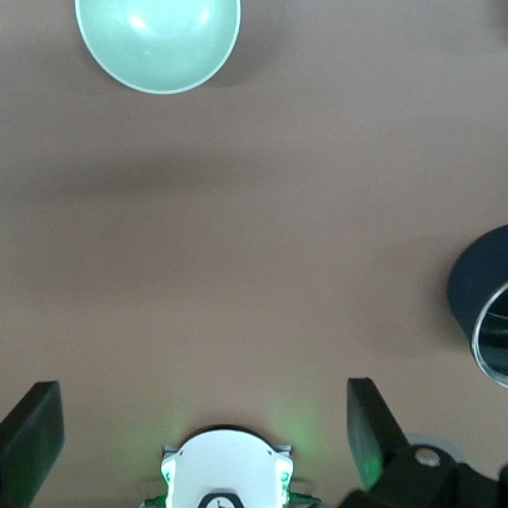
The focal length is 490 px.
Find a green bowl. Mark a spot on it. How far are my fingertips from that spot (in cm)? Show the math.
Where the fingertips would meet: pixel (206, 385), depth ≈ 16.4 cm
Green bowl: pixel (155, 0), depth ≈ 43.1 cm
Ahead = object depth - fingertip depth = 43.1 - 16.4 = 26.7 cm
Right of the fingertips ≈ -6.3 cm
Down from the fingertips ≈ -24.7 cm
Total distance = √(ahead² + right² + down²) = √(26.7² + (-6.3)² + (-24.7)²) = 36.9 cm
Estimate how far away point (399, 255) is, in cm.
54.9
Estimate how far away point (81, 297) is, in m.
0.584
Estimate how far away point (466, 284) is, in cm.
52.4
